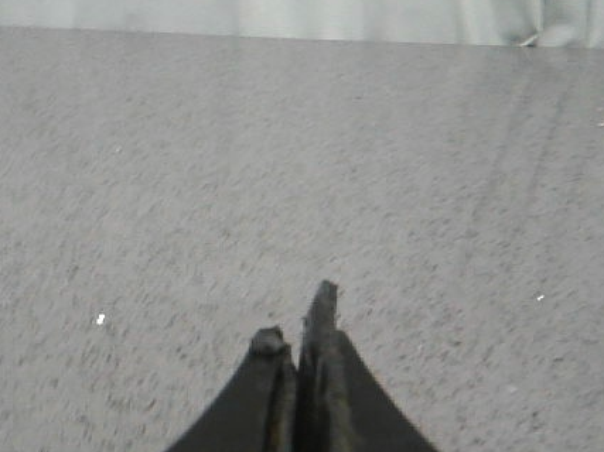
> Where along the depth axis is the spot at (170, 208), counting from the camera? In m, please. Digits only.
0.438
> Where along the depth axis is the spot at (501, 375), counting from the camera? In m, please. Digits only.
0.316
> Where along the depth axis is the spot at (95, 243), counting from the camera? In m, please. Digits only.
0.399
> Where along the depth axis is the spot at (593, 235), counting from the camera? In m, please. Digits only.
0.430
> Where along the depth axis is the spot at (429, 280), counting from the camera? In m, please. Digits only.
0.380
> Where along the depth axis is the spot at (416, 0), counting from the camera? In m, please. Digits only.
0.777
